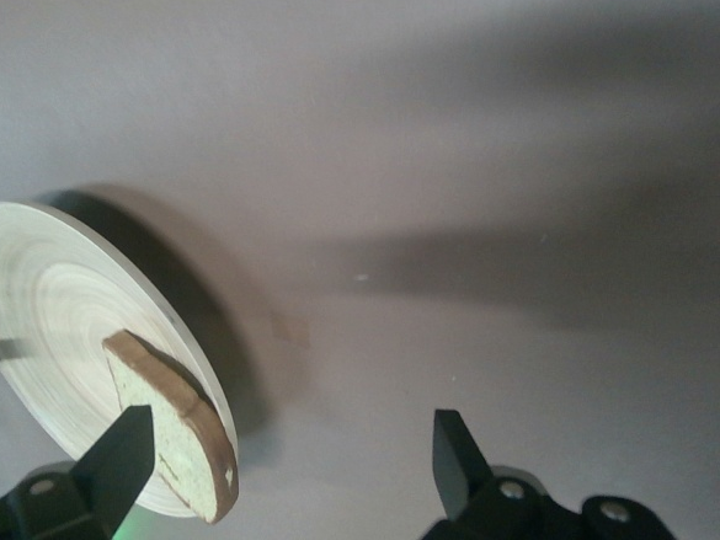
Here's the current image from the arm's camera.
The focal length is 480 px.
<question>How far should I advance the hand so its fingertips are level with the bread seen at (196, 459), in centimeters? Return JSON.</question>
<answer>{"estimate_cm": 14.6}</answer>
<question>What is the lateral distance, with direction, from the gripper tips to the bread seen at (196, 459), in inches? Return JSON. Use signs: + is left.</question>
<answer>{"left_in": 3.1}</answer>
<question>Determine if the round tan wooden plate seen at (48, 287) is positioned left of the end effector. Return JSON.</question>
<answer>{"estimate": true}</answer>
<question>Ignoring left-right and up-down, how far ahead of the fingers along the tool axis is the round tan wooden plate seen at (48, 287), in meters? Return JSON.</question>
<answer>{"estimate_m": 0.239}</answer>
